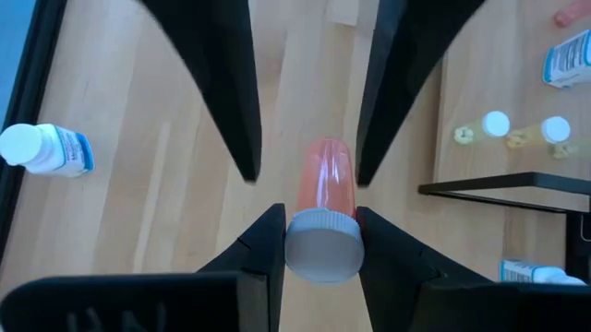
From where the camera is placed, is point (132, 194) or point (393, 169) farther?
point (393, 169)

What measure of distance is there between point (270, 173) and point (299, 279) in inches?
5.38

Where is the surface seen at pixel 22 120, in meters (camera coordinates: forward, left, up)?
(0.345, 0.322, 0.056)

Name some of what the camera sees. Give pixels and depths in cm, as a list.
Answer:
- cap (322,244): 9.6 cm

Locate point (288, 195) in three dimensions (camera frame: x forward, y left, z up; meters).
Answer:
(0.382, 0.012, -0.036)

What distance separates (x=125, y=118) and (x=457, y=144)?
41.4cm

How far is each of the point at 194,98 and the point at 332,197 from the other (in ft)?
1.082

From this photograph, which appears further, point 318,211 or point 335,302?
point 335,302

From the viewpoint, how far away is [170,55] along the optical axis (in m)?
0.387

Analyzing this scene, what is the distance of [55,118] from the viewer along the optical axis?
1.194 ft

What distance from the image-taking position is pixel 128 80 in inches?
14.92

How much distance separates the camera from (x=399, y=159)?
40.2 centimetres

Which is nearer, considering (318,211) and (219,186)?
(318,211)

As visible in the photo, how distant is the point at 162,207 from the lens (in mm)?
363

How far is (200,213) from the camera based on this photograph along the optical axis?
14.45 inches

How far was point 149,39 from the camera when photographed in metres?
0.386

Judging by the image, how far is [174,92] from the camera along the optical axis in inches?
15.07

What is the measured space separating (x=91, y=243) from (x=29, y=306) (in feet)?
1.267
